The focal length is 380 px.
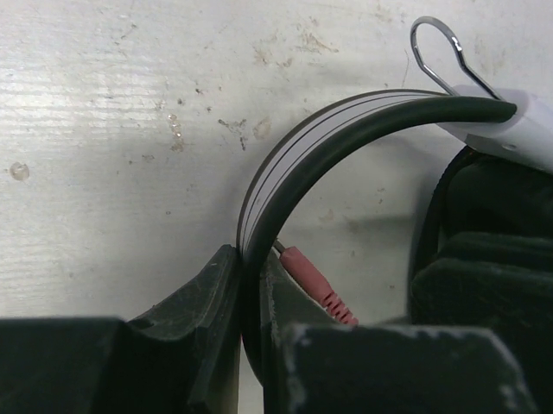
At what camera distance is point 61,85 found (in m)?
0.140

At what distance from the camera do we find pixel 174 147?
0.521 feet

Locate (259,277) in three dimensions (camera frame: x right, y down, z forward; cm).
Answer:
(-0.5, 2.2, 11.7)

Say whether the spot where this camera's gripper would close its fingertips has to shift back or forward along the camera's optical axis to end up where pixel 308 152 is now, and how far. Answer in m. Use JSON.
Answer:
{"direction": "back", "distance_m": 0.034}

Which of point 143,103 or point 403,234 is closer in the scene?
point 143,103

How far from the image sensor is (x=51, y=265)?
0.148 m

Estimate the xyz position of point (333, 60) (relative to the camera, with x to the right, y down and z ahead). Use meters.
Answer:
(0.027, -0.070, 0.179)

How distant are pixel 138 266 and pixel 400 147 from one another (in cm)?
14.3

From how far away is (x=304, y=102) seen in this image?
177mm

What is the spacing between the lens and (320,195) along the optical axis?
0.615 feet

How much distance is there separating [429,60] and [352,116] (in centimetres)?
10.6

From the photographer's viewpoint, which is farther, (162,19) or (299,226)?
(299,226)

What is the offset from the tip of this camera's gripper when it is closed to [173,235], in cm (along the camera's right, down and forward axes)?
(-3.5, -0.6, 1.5)

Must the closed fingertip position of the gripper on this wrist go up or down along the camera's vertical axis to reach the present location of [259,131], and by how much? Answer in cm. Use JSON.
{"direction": "up", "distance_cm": 5.3}

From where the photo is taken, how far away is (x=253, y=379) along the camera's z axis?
0.191m

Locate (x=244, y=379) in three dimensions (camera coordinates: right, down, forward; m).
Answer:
(-0.016, 0.088, 0.188)

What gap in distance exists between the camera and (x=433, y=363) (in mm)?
32

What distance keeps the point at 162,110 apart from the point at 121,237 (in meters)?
0.056

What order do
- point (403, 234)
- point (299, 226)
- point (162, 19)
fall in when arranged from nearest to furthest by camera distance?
1. point (162, 19)
2. point (299, 226)
3. point (403, 234)

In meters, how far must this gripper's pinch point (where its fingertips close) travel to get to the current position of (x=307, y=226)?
0.047

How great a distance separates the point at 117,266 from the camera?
6.19 inches

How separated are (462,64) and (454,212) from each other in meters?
0.082

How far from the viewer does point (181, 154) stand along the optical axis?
160 mm

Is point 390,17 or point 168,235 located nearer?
point 168,235

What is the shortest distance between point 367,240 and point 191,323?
0.144 meters

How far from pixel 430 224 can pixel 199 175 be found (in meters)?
0.119

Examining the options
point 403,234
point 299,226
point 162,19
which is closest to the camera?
point 162,19
